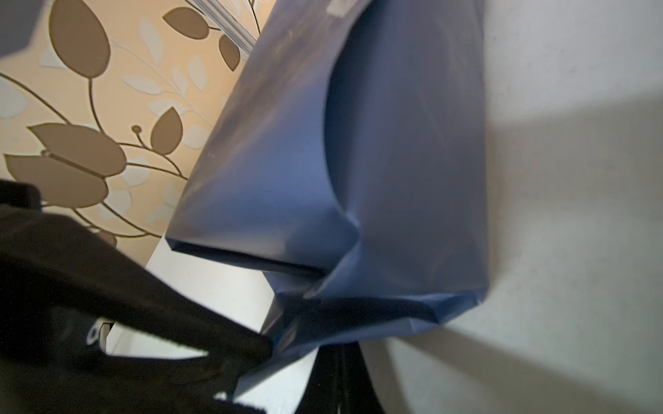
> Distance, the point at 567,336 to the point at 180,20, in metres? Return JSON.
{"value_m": 0.815}
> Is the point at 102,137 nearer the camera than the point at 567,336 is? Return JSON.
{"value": false}
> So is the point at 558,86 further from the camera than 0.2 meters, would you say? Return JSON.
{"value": false}
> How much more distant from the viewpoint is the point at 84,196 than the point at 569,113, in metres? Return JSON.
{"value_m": 0.373}
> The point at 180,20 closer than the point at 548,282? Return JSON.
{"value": false}
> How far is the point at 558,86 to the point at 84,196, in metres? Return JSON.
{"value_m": 0.701}
